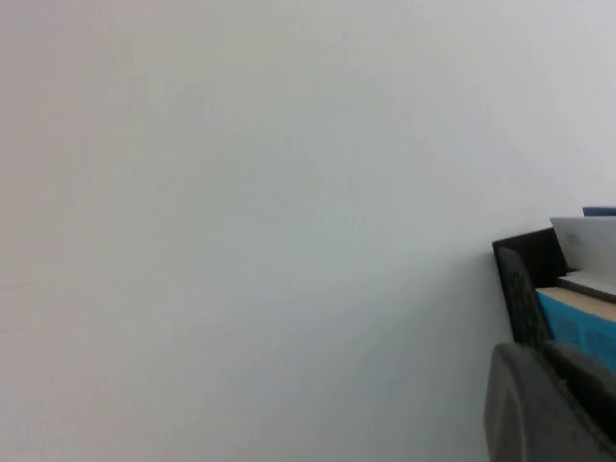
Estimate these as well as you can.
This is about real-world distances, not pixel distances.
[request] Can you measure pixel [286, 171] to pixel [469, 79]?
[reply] Just about 19.7 cm.
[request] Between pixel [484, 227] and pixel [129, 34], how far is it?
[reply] roughly 38.7 cm
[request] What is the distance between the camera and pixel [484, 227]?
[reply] Close to 56.8 cm.
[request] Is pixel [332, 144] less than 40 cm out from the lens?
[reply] nope
